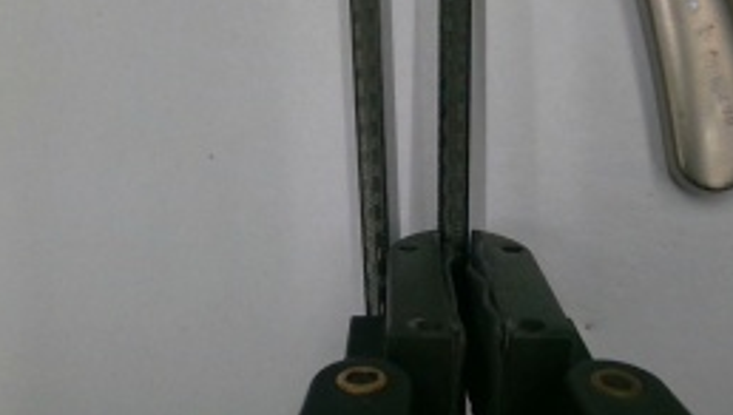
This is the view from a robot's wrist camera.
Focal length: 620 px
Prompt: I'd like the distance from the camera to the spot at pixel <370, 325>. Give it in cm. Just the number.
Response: 9

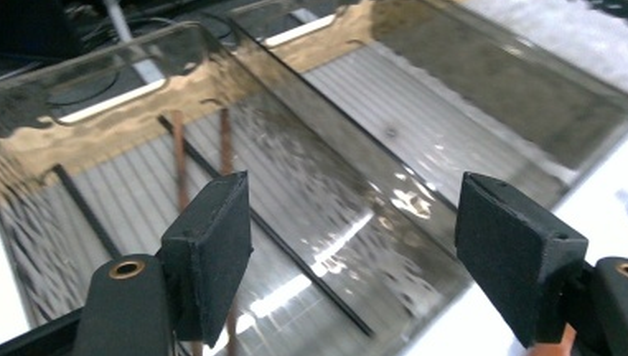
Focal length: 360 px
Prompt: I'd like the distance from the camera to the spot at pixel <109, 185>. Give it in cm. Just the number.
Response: 27

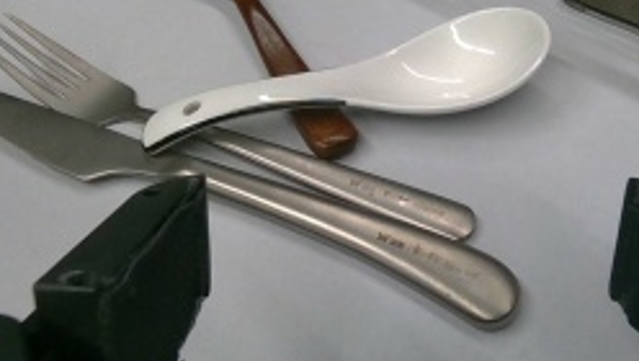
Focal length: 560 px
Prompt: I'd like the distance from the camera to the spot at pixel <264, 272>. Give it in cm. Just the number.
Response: 16

